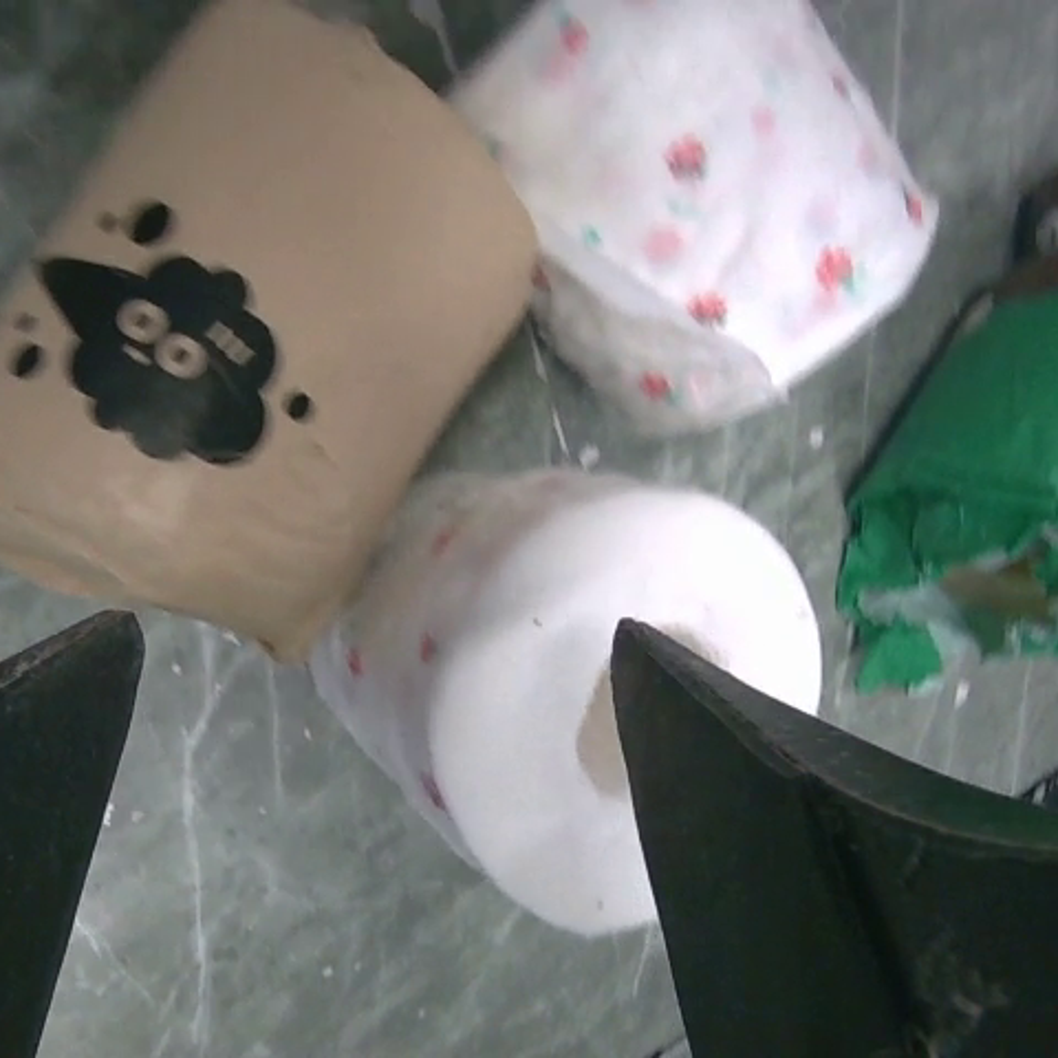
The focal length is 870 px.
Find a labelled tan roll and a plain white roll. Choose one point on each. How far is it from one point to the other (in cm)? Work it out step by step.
Labelled tan roll: at (201, 402), depth ≈ 16.7 cm
Plain white roll: at (466, 662), depth ≈ 18.3 cm
Gap in the image plane ≈ 7.4 cm
Depth gap = 18.3 - 16.7 = 1.6 cm
Distance = √(gap in the image plane² + depth gap²) = √(7.4² + 1.6²) = 7.6 cm
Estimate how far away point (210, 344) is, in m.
0.167
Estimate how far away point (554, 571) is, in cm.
18.7
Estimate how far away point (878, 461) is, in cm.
35.5
